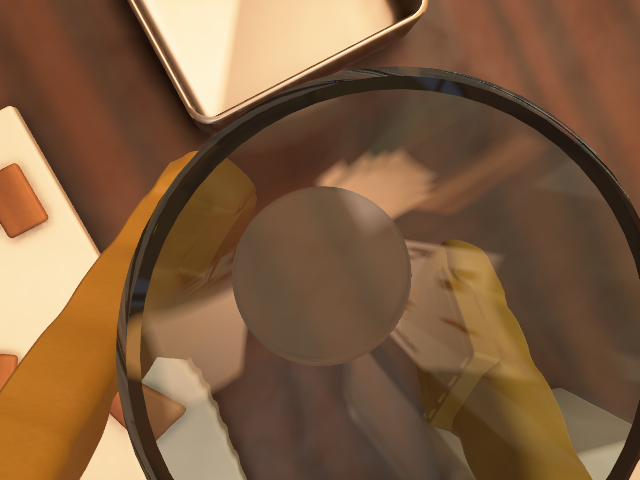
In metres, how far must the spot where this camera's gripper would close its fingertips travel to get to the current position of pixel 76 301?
0.064

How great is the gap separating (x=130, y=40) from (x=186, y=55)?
2.8 centimetres

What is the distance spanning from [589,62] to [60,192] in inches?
10.85

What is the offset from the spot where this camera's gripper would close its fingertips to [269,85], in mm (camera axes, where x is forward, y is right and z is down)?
(151, -27, -79)

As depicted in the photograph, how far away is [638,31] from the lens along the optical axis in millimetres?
310

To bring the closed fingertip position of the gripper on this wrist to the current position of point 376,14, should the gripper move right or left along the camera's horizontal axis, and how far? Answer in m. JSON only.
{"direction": "right", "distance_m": 0.026}

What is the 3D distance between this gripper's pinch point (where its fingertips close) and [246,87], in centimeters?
17.3

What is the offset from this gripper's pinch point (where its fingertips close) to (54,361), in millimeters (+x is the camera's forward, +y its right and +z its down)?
(-62, -36, 13)

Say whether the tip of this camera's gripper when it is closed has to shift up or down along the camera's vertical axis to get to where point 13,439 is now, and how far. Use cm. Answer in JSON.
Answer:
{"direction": "down", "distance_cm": 1.9}

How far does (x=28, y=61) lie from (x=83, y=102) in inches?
1.23

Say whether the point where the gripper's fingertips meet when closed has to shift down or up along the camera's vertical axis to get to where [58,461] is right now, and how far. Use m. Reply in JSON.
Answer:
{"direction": "down", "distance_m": 0.022}

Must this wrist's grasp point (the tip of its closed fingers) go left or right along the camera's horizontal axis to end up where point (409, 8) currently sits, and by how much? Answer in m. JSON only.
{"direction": "right", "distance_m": 0.041}

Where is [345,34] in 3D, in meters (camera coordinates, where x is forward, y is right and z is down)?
(0.290, 0.013, -0.102)

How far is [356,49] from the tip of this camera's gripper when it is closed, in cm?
15.2

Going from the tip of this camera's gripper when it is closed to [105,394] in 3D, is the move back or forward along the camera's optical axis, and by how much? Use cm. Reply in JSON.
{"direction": "back", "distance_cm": 5.9}

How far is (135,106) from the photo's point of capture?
0.283m

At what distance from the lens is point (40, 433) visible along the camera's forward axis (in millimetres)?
66

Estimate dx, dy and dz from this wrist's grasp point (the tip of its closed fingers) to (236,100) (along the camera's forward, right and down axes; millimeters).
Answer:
(150, -43, -71)

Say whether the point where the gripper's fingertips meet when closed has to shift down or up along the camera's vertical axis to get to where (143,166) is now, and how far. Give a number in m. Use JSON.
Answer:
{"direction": "up", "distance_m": 0.038}

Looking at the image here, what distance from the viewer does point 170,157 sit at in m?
0.286
